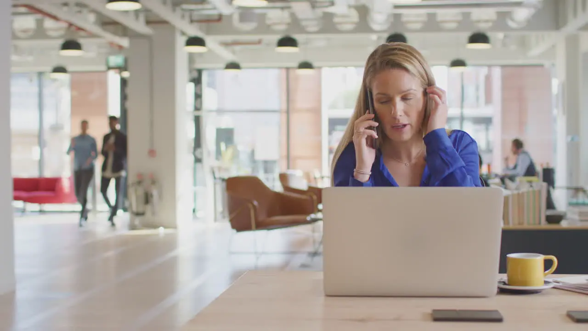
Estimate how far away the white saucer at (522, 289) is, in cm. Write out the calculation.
Endpoints: (497, 285), (553, 286)
Physical size ~ 13.8 cm
Size in pixels = sqrt((553 - 497)**2 + (286 - 285)**2) = 56 px
Focal length ~ 700 px
Distance from the camera = focal length * physical size / size in pixels = 700 * 13.8 / 56 = 172.5 cm
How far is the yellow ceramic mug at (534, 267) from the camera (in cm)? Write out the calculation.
Endpoints: (506, 267), (557, 267)
Physical size ~ 12.8 cm
Size in pixels = 557 - 506 = 51 px
Distance from the camera = focal length * physical size / size in pixels = 700 * 12.8 / 51 = 175.7 cm
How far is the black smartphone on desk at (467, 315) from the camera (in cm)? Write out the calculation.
Endpoints: (431, 315), (502, 316)
Physical size ~ 14.7 cm
Size in pixels = sqrt((502 - 431)**2 + (316 - 315)**2) = 71 px
Distance from the camera = focal length * physical size / size in pixels = 700 * 14.7 / 71 = 144.9 cm
